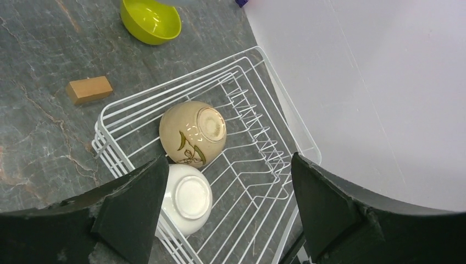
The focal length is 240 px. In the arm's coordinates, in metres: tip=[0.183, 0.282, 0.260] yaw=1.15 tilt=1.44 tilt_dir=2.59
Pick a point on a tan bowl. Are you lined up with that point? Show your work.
Tan bowl: pixel (193, 132)
Where the gripper would land if it went straight down: (98, 211)
Gap right in the picture ≈ 0.080 m
Gap up in the picture ≈ 0.113 m
Picture right, in the arm's axes = (cos(yaw), sin(yaw)) = (cos(1.15), sin(1.15)) = (0.408, 0.913)
Picture up, in the arm's axes = (-sin(yaw), cos(yaw)) = (-0.913, 0.408)
Move = gap right × picture right + gap up × picture up = 0.080 × (0.408, 0.913) + 0.113 × (-0.913, 0.408) = (-0.071, 0.119) m
New position = tip + move = (0.183, 0.282) + (-0.071, 0.119) = (0.112, 0.401) m
Distance to move = √((-0.071)² + 0.119²) = 0.139 m
Lined up (within 0.02 m)? 0.139 ≥ 0.02, so no
